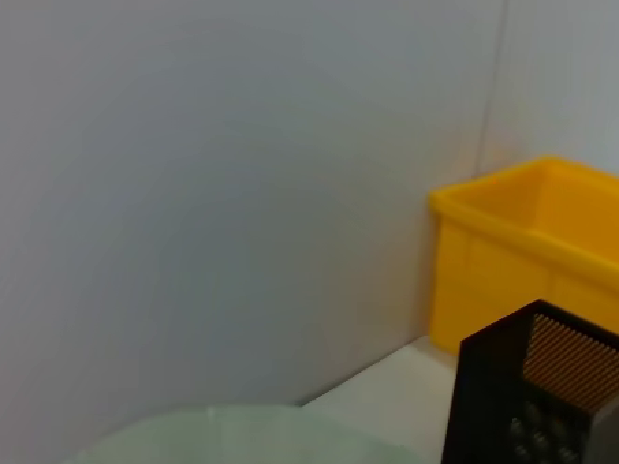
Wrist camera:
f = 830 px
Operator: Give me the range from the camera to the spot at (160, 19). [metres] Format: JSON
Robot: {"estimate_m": 0.354}
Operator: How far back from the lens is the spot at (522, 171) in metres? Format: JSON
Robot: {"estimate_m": 0.608}
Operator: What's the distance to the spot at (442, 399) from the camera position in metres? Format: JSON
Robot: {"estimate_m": 0.549}
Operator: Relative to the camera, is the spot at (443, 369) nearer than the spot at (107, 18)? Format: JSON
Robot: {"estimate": false}
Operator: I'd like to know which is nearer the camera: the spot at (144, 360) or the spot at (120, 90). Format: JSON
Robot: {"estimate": "spot at (120, 90)"}
